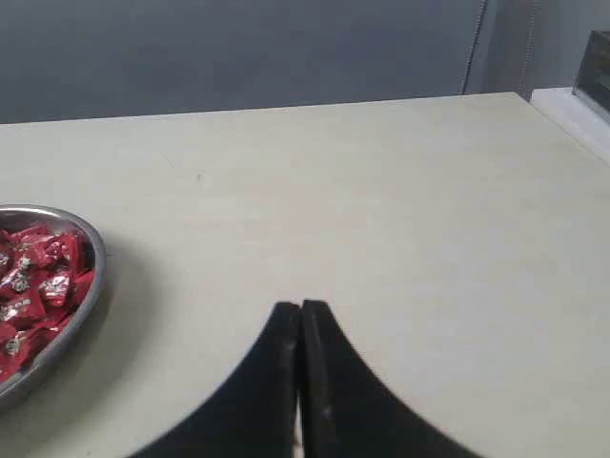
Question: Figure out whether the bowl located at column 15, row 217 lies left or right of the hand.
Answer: I'm going with left.

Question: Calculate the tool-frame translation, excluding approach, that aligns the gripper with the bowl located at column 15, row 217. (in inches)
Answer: Shift 9.7 in left and 3.1 in down.

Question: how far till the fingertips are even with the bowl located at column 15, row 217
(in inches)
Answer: 11.3 in forward.

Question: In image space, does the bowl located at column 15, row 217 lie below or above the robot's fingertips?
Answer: In the image, the bowl located at column 15, row 217 is above the robot's fingertips.

